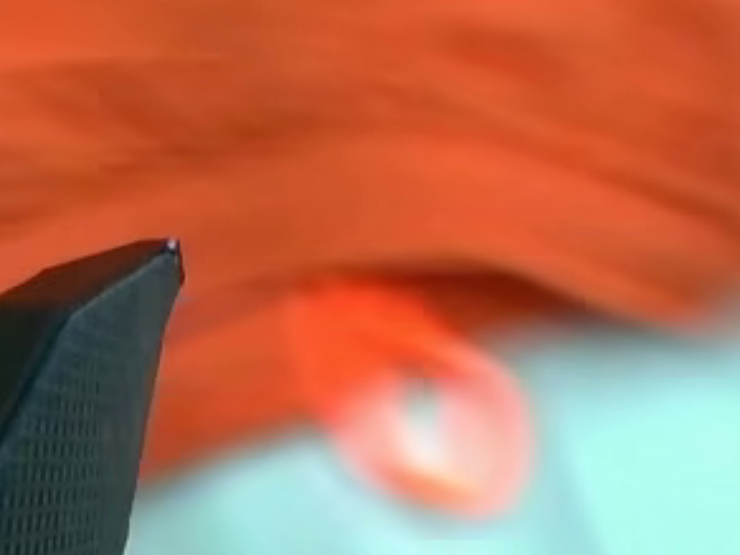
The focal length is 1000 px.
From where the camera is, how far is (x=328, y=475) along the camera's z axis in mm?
177

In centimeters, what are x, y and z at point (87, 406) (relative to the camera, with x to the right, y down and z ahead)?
(-2.1, 1.0, 7.8)

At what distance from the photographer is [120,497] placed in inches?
3.46

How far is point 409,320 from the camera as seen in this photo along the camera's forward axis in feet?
0.620

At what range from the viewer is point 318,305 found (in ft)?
0.600

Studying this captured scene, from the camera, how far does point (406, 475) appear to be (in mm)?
181

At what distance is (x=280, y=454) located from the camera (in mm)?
175

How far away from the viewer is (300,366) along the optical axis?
7.08 inches

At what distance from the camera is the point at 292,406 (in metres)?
0.178

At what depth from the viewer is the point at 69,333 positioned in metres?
0.075
